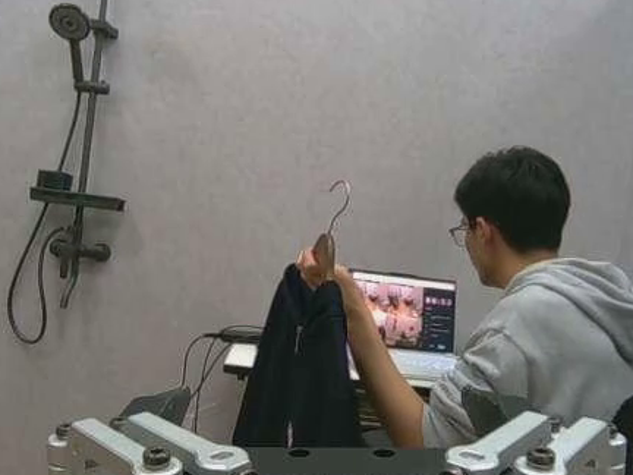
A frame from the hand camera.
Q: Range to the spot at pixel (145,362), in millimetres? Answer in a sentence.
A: The estimated depth of the spot at pixel (145,362) from the camera is 1889 mm.
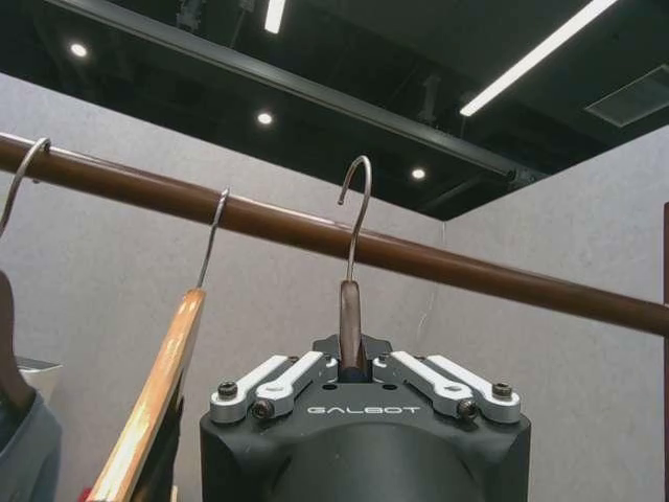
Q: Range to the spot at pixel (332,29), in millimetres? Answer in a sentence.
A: The estimated depth of the spot at pixel (332,29) from the camera is 3103 mm.
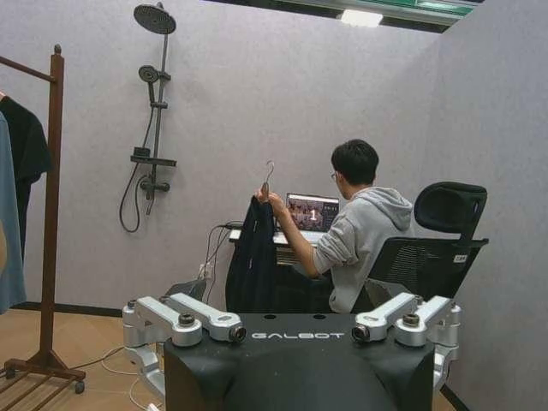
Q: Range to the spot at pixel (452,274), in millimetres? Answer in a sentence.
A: The estimated depth of the spot at pixel (452,274) from the camera is 1177 mm.
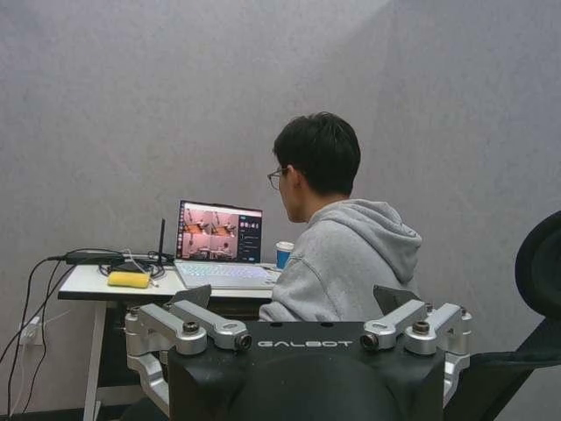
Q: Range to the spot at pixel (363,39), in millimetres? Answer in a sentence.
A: The estimated depth of the spot at pixel (363,39) from the camera is 1708 mm.
